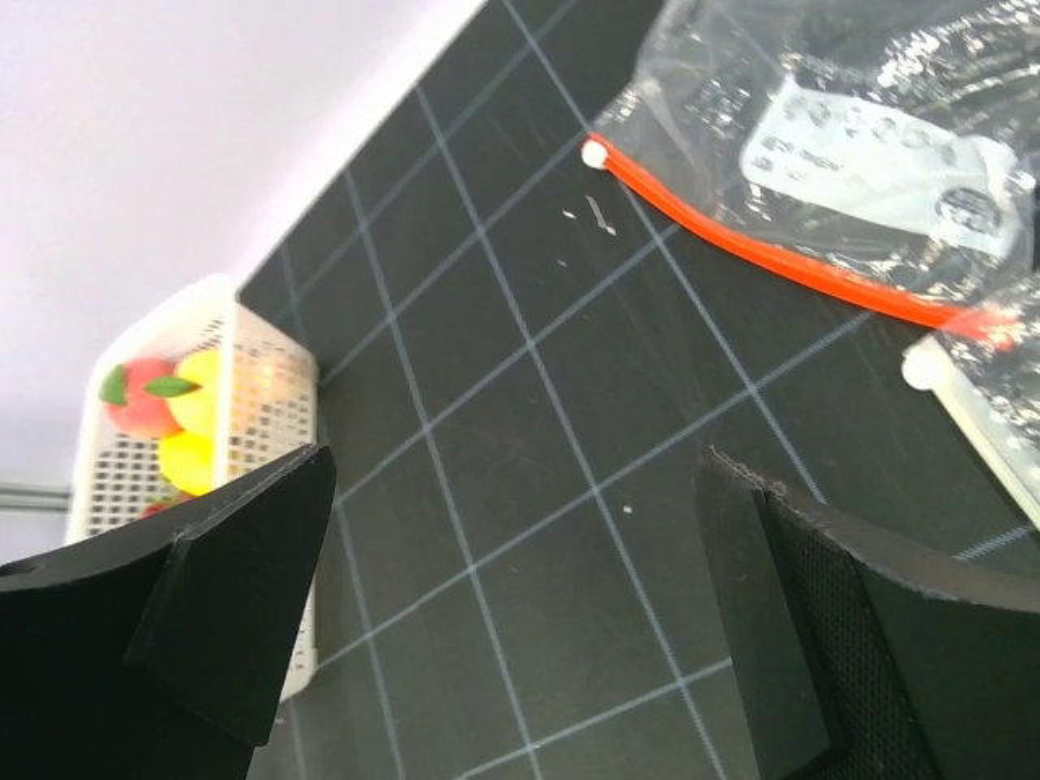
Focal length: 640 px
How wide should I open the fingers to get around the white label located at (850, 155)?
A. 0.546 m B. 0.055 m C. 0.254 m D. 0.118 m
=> B. 0.055 m
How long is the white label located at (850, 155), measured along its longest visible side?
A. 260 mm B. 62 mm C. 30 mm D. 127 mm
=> D. 127 mm
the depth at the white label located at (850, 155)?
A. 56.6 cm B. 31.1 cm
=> B. 31.1 cm
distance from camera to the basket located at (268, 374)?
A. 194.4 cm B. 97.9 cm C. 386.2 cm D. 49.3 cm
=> D. 49.3 cm
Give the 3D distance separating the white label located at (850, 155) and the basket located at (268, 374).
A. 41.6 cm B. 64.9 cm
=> A. 41.6 cm
